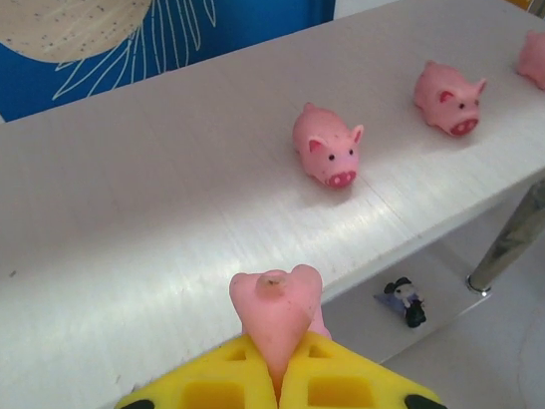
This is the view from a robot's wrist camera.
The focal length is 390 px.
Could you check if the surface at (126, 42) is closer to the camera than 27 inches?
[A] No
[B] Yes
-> [B]
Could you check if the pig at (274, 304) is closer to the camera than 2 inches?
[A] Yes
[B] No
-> [B]
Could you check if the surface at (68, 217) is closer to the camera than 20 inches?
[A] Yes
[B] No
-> [A]
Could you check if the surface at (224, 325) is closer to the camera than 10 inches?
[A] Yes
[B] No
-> [A]
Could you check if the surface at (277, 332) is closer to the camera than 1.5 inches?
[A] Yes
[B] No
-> [B]
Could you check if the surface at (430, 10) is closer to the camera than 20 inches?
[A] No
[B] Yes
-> [B]
